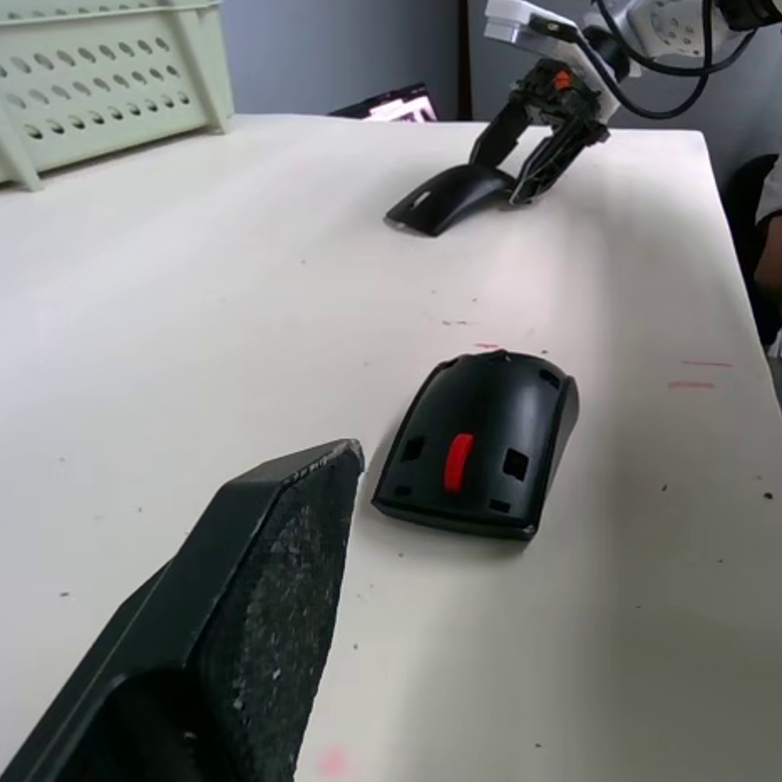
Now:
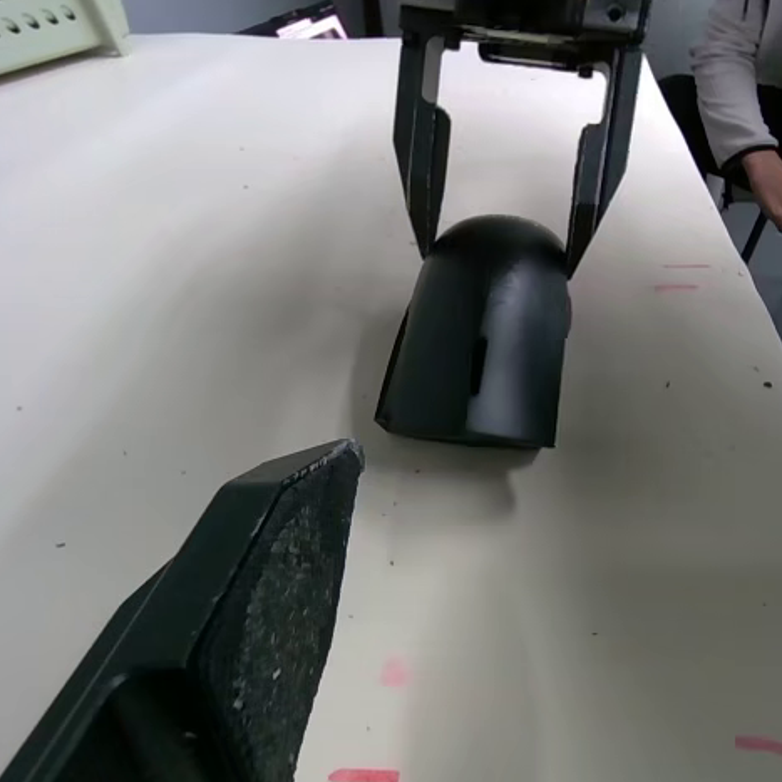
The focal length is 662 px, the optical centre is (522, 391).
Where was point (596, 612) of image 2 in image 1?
[546, 721]
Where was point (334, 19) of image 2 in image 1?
[424, 100]
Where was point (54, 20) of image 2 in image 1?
[170, 104]
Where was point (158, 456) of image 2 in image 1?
[169, 517]
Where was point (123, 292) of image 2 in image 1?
[174, 356]
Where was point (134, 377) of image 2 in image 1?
[166, 438]
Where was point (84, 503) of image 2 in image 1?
[96, 556]
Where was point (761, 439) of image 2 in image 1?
[750, 553]
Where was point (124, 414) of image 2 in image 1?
[150, 473]
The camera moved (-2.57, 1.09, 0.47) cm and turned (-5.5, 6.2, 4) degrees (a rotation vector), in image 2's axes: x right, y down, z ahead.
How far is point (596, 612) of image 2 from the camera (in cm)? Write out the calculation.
Match in image 1: (546, 721)
Lens distortion: small
Corrected for the turn = (546, 721) rotated by (5.5, -6.2, -4) degrees = (495, 645)
Disparity in x = 495 - 596 = -101 px
Pixels from centre = 495 - 522 = -27 px
Depth = (focal length * move right - pixels from centre * move ahead) / disparity = (662 * (-2.57) - (-27) * 0.47) / (-101) = (-1701.34 - (-12.69)) / (-101) = -1688.65 / (-101) = 16.7 cm
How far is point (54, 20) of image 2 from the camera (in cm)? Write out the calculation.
Match in image 1: (170, 104)
Lens distortion: too large to triangulate
Depth by eye ≈ 57.2 cm
